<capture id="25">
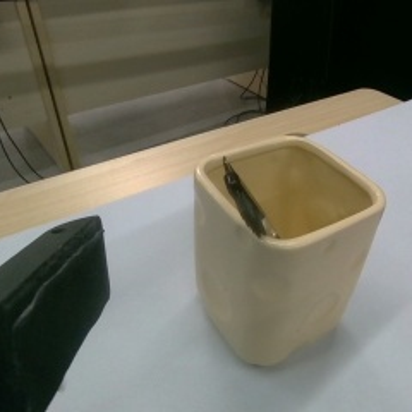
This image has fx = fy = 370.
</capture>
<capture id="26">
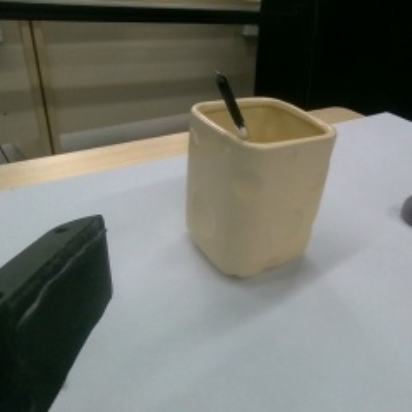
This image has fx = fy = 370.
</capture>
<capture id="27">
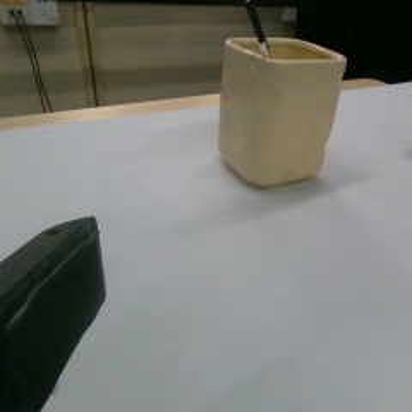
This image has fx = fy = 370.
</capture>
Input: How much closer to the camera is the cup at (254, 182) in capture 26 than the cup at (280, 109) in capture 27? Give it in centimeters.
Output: 5.6 centimeters
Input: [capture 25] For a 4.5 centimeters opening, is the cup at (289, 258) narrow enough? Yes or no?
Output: no
